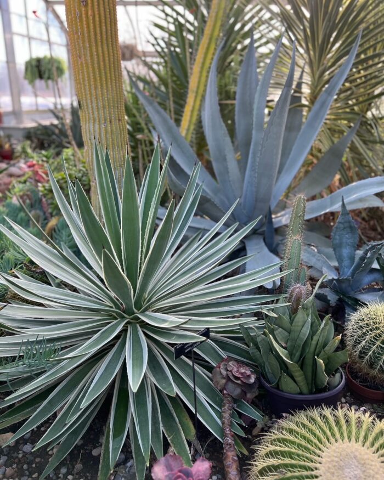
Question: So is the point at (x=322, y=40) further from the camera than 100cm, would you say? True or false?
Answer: True.

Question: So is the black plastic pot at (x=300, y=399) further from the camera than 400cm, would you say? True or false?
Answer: False.

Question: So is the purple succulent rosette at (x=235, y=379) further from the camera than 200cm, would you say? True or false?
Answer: False.

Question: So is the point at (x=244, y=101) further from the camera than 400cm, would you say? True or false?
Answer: False.

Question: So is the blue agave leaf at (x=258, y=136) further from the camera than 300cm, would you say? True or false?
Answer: False.

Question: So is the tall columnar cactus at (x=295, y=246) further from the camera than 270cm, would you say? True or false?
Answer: False.

